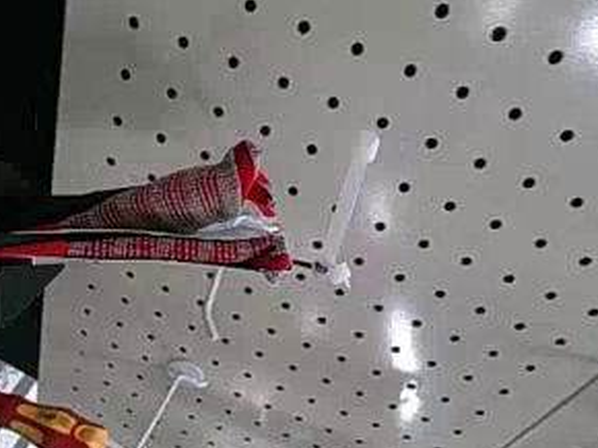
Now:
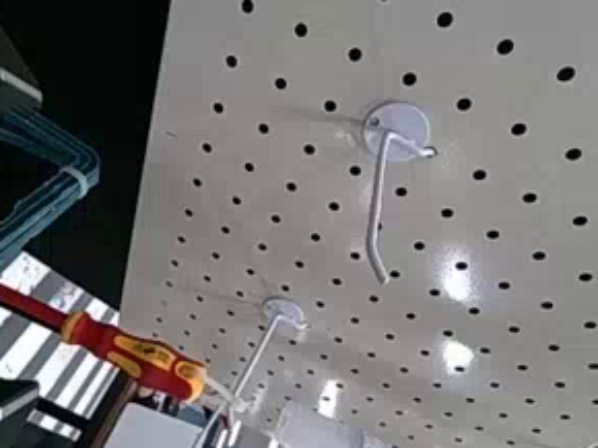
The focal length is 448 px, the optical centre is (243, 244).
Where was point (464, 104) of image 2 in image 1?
[293, 191]
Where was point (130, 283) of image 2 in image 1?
[46, 355]
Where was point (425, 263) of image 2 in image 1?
[294, 320]
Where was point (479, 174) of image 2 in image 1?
[317, 244]
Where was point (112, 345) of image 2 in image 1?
[15, 414]
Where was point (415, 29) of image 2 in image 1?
[245, 138]
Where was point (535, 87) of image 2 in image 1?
[339, 178]
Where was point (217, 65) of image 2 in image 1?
[100, 164]
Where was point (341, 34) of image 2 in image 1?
[192, 141]
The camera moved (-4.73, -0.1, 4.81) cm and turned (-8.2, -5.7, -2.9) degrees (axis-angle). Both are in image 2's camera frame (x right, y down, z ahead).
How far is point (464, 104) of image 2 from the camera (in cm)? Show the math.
Match in image 1: (293, 191)
Lens distortion: small
Without the rotation = (293, 191) rotated by (8.2, 5.7, 2.9) degrees = (345, 127)
Disparity in x = 345 - 464 = -119 px
Pixels from centre = 345 - 243 = 102 px
Depth = (focal length · move right - pixels from centre · move ahead) / disparity = (448 · (-4.73) - 102 · 4.81) / (-119) = (-2119.04 - 490.62) / (-119) = -2609.66 / (-119) = 21.9 cm
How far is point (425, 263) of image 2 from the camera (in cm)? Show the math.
Match in image 1: (294, 320)
Lens distortion: small
Without the rotation = (294, 320) rotated by (8.2, 5.7, 2.9) degrees = (336, 259)
Disparity in x = 336 - 425 = -89 px
Pixels from centre = 336 - 243 = 93 px
Depth = (focal length · move right - pixels from centre · move ahead) / disparity = (448 · (-4.73) - 93 · 4.81) / (-89) = (-2119.04 - 447.33) / (-89) = -2566.37 / (-89) = 28.8 cm
